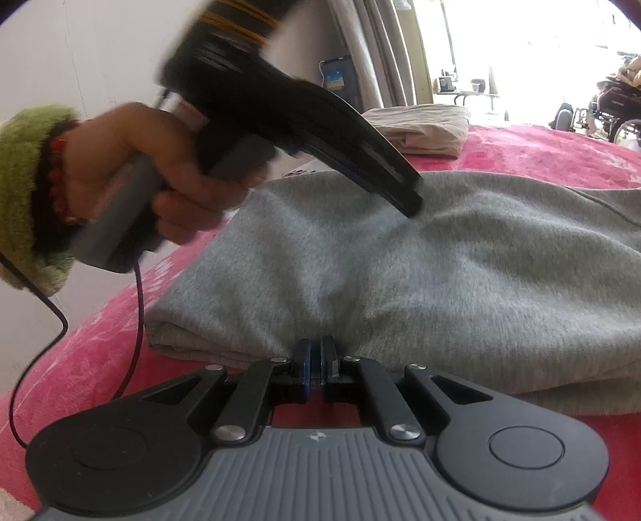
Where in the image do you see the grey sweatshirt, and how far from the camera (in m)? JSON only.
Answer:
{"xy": [441, 273], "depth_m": 0.165}

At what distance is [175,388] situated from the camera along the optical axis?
7.7cm

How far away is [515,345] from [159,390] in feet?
0.431

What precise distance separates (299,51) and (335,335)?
5.008ft

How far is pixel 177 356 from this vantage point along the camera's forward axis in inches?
7.47

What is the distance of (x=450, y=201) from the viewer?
216mm

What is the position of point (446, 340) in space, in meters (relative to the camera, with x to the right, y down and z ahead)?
(0.057, 0.028, 0.121)

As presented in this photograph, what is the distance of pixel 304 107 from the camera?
0.378 feet

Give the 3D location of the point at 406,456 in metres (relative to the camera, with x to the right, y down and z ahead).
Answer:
(0.017, 0.035, 0.049)

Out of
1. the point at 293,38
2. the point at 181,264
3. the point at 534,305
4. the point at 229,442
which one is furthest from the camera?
the point at 293,38

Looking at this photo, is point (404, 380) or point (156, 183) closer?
point (404, 380)

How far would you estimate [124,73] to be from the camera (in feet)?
2.195

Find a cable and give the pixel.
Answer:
(141, 320)

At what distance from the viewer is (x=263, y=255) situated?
22.5 cm

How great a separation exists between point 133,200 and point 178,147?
3.8cm

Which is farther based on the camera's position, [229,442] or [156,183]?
[156,183]

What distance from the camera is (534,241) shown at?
0.156m

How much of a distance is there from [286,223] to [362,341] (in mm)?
132

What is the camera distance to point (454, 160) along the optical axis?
1.222 ft
